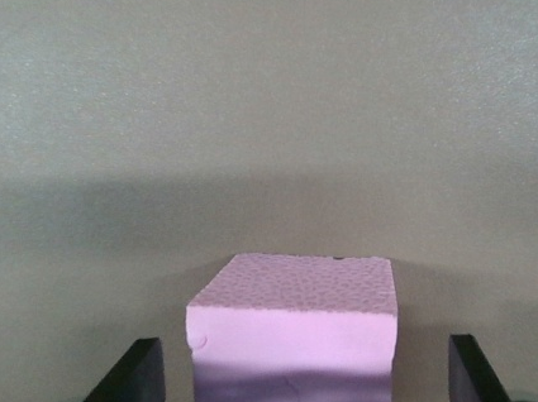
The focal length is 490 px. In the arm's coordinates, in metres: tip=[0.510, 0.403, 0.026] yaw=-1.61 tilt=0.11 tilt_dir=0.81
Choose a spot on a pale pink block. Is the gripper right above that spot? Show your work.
Pale pink block: at (293, 314)
Going straight down, the gripper lands at: (307, 343)
Offset right in the image: about 0.002 m
Offset up in the image: about 0.023 m
Image right, in the arm's axes = (cos(yaw), sin(yaw)) = (cos(-1.61), sin(-1.61)) = (-0.039, -0.999)
Image up, in the arm's axes = (-sin(yaw), cos(yaw)) = (0.999, -0.039)
Move = offset right * image right + offset up * image up = 0.002 * (-0.039, -0.999) + 0.023 * (0.999, -0.039) = (0.023, -0.003) m
Goal = tip + move = (0.510, 0.403) + (0.023, -0.003) = (0.533, 0.400) m
Distance to move = sqrt(0.023^2 + (-0.003)^2) = 0.023 m
Lined up (within 0.02 m)? 0.023 >= 0.02, so no
